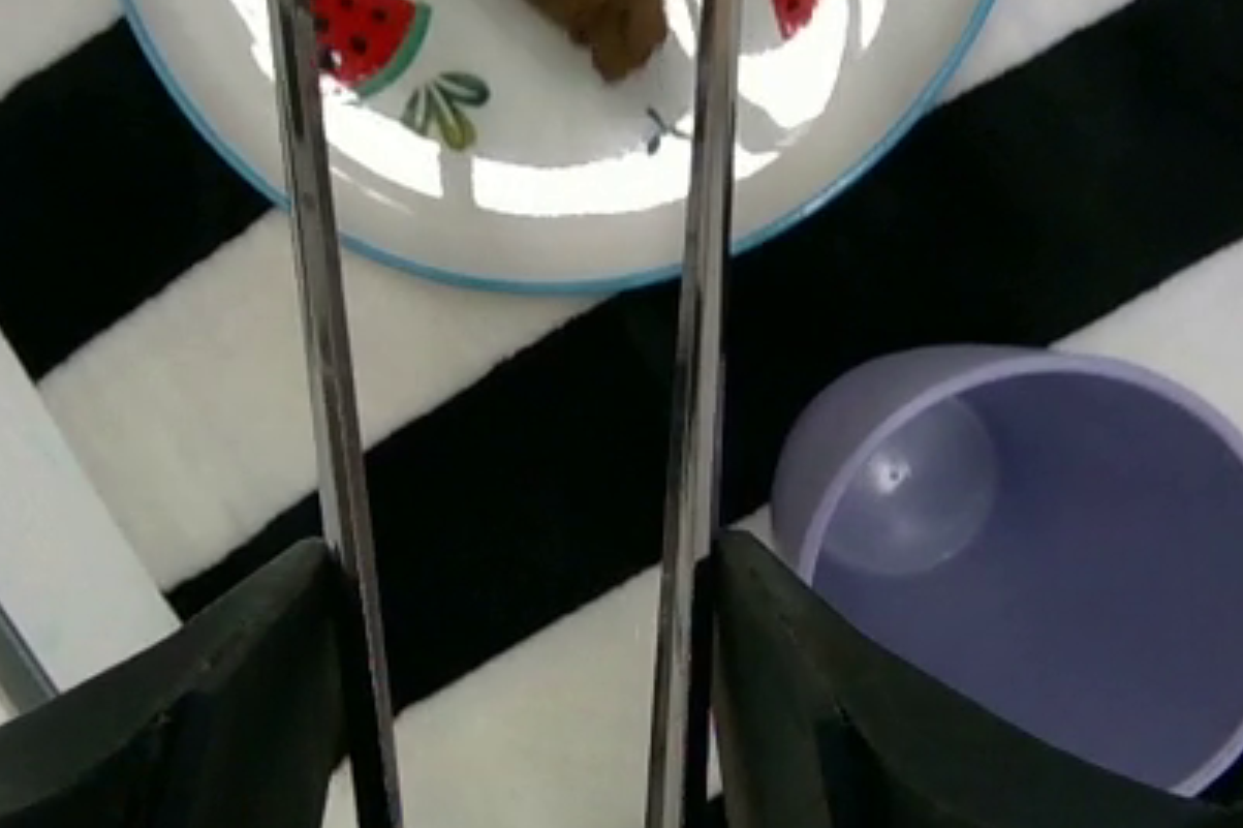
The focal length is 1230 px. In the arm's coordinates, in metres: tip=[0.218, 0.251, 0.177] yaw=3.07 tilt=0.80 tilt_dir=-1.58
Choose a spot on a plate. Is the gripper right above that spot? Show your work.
Plate: at (491, 165)
Where the gripper would land: (591, 432)
Offset right in the picture ≈ -0.021 m
Offset up in the picture ≈ 0.062 m
Picture right, in the arm's axes = (cos(yaw), sin(yaw)) = (cos(3.07), sin(3.07)) = (-0.997, 0.072)
Picture up, in the arm's axes = (-sin(yaw), cos(yaw)) = (-0.072, -0.997)
Move = offset right × picture right + offset up × picture up = -0.021 × (-0.997, 0.072) + 0.062 × (-0.072, -0.997) = (0.016, -0.063) m
Goal = tip + move = (0.218, 0.251) + (0.016, -0.063) = (0.234, 0.188) m
Distance to move = √(0.016² + (-0.063)²) = 0.065 m
Lined up (within 0.02 m)? 0.065 ≥ 0.02, so no
